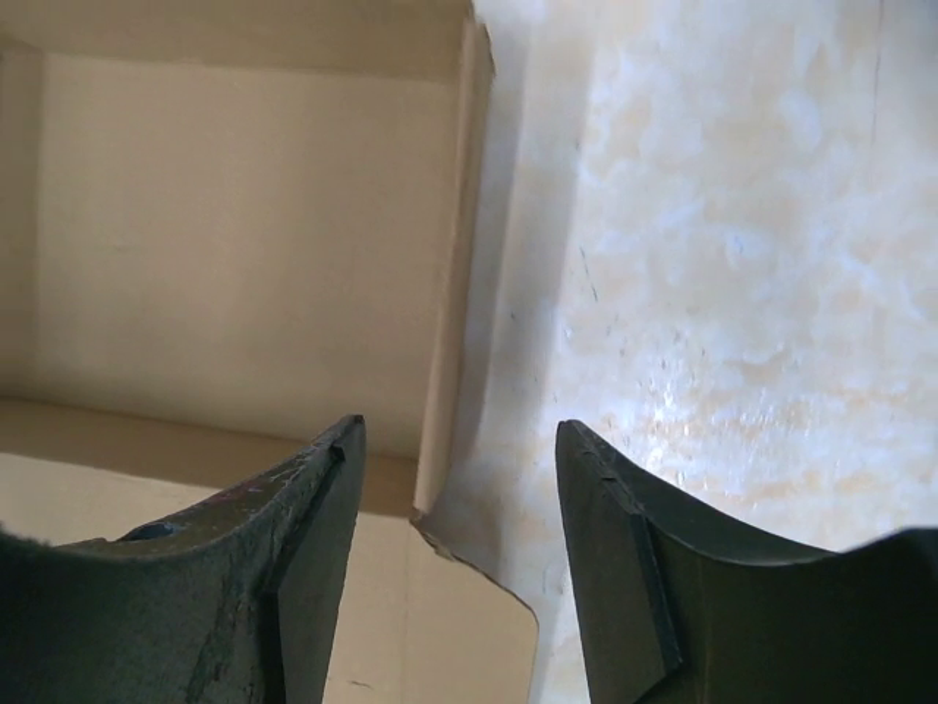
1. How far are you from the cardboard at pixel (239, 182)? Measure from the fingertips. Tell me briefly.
That's about 19.8cm.
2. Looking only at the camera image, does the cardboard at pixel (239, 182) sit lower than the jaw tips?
No.
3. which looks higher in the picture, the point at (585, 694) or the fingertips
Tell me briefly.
In the picture, the fingertips appear higher than the point at (585, 694).
